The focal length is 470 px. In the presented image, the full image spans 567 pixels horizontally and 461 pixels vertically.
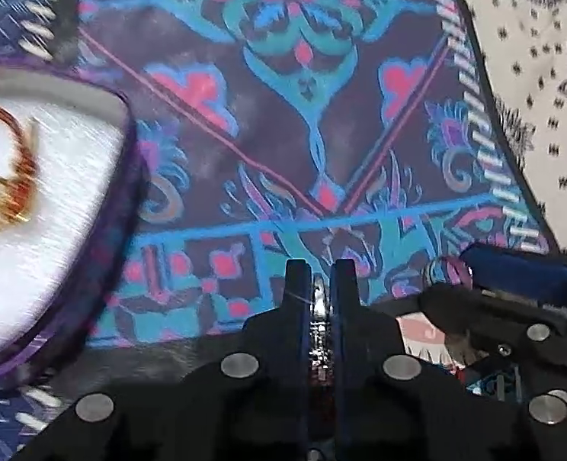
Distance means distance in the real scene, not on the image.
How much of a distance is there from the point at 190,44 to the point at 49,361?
0.419 ft

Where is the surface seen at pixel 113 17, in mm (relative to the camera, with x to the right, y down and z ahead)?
(-72, -85, 169)

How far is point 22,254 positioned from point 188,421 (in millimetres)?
74

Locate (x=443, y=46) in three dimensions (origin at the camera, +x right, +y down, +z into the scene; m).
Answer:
(0.079, -0.091, 0.210)

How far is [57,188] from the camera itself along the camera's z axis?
12.4cm

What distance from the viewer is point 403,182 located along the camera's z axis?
7.43 inches

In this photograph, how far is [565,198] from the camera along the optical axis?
0.203 meters

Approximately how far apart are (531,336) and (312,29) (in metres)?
0.148

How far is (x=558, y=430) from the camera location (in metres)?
0.060

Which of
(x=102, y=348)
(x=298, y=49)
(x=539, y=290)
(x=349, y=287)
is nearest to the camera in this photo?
(x=349, y=287)

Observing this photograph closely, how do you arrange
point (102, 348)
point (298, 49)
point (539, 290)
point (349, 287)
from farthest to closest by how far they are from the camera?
point (298, 49) > point (539, 290) > point (102, 348) > point (349, 287)

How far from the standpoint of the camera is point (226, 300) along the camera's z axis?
14.8 centimetres

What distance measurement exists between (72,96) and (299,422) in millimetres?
115

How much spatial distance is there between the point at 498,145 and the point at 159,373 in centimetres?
18.5

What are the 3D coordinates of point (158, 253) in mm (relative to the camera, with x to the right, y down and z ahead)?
(-40, 8, 148)

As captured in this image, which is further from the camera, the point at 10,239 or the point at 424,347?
the point at 424,347

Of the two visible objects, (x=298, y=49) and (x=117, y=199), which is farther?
(x=298, y=49)

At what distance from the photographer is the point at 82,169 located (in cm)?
12.6

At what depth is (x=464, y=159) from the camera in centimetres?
20.3

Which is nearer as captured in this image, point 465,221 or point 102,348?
point 102,348

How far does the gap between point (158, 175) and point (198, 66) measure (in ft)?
0.154

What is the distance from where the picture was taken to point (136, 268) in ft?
0.473

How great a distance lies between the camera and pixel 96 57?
16.6cm
